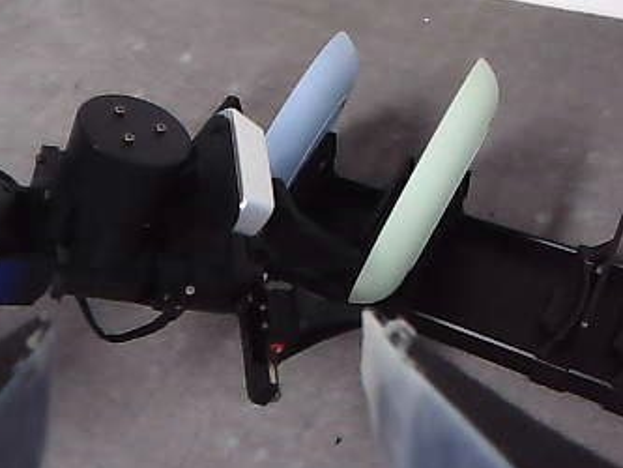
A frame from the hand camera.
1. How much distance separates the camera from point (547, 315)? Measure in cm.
Point (547, 315) sits about 64.5 cm away.
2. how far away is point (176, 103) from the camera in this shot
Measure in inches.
Maybe 33.2 in.
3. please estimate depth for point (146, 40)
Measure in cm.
Somewhere near 91.6 cm.
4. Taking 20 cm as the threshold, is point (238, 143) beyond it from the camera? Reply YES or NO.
YES
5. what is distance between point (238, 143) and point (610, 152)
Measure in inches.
About 17.8 in, straight-line.
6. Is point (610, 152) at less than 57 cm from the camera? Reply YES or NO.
NO
